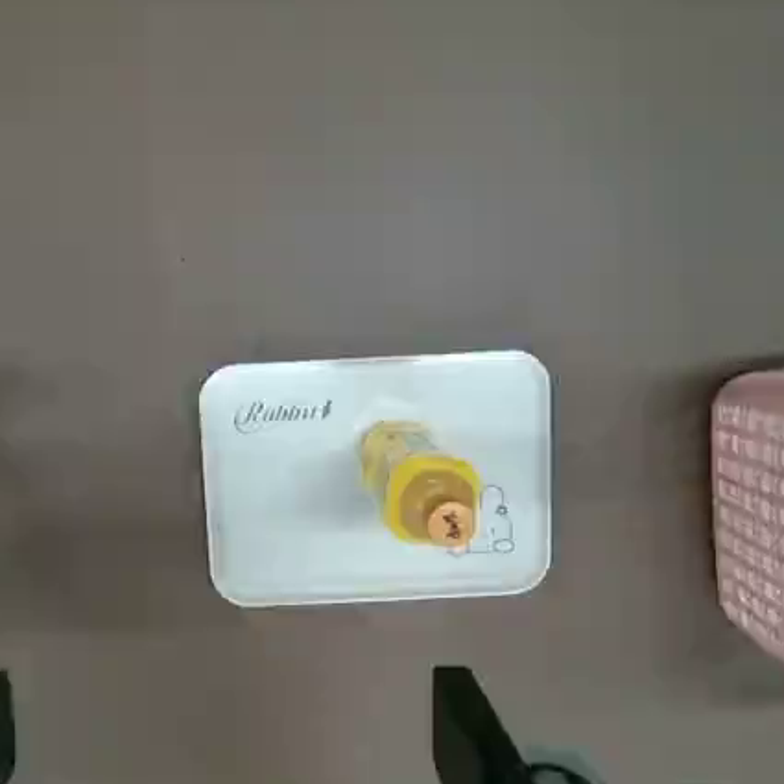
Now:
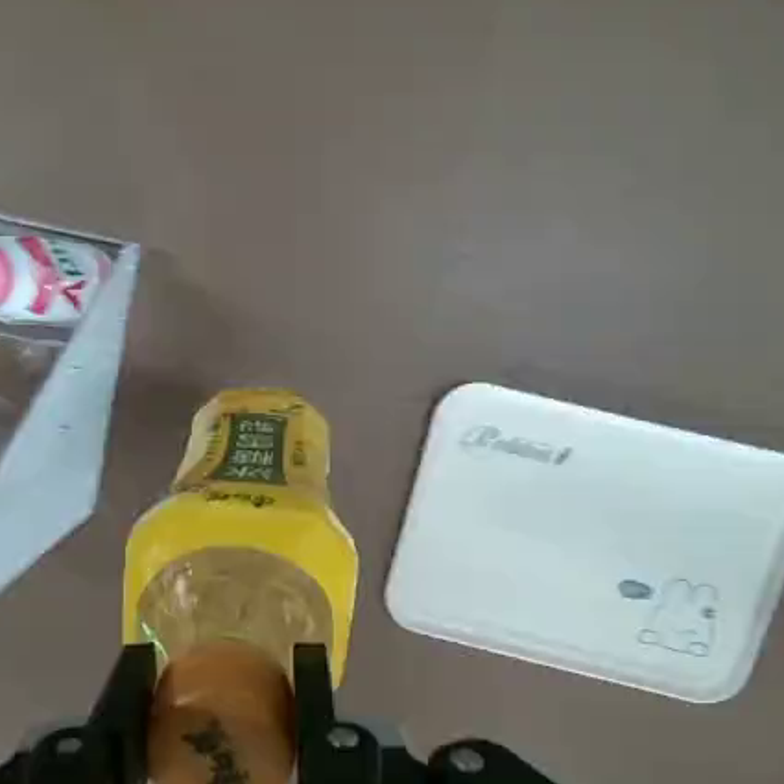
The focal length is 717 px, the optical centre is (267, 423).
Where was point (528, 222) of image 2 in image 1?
[225, 214]
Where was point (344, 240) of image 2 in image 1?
[73, 277]
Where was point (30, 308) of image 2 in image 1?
out of view
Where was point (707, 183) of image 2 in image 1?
[365, 138]
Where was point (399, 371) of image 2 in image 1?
[159, 377]
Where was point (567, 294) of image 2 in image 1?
[280, 266]
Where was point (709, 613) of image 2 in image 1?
[501, 510]
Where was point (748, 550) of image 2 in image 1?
[514, 443]
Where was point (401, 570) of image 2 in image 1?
[220, 555]
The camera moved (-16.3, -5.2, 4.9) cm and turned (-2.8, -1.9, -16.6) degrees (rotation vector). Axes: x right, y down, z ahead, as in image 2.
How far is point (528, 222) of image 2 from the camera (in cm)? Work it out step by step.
In image 1: (225, 214)
Lens distortion: small
Without the rotation = (225, 214) rotated by (2.8, 1.9, 16.6) degrees = (316, 176)
Disparity in x = 316 - 528 = -212 px
Pixels from centre = 316 - 267 = 49 px
Depth = (focal length × move right - pixels from centre × move ahead) / disparity = (717 × (-16.3) - 49 × 4.9) / (-212) = (-11687.1 - 240.1) / (-212) = -11927.2 / (-212) = 56.3 cm
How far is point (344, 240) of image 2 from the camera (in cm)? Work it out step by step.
In image 1: (73, 277)
Lens distortion: small
Without the rotation = (73, 277) rotated by (2.8, 1.9, 16.6) degrees = (151, 195)
Disparity in x = 151 - 344 = -193 px
Pixels from centre = 151 - 267 = -116 px
Depth = (focal length × move right - pixels from centre × move ahead) / disparity = (717 × (-16.3) - (-116) × 4.9) / (-193) = (-11687.1 - (-568.4)) / (-193) = -11118.7 / (-193) = 57.6 cm
